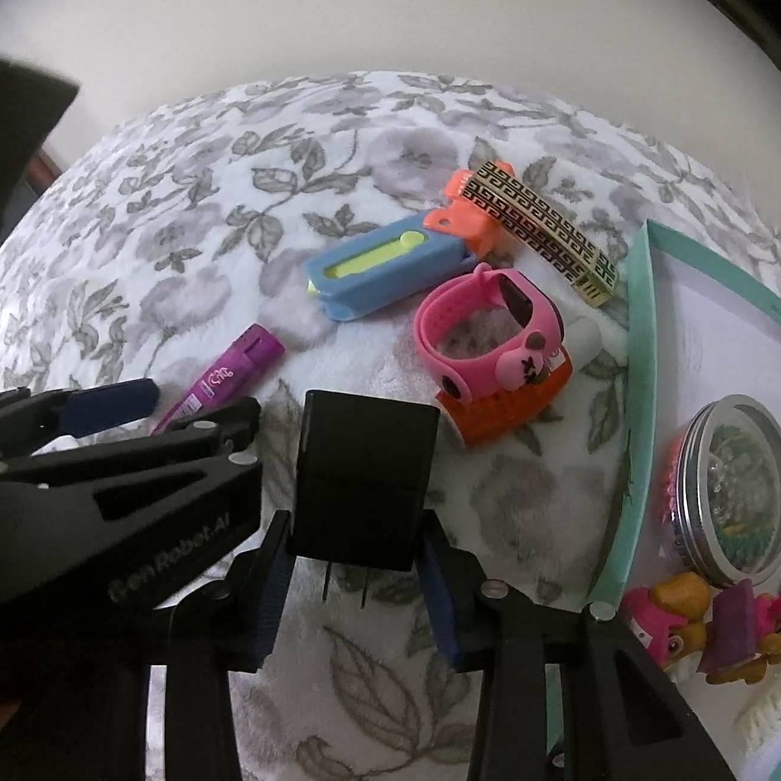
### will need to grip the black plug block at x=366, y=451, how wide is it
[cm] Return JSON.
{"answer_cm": 3.8}

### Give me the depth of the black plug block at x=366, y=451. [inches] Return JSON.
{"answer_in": 4.2}

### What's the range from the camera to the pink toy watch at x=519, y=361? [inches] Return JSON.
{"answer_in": 3.8}

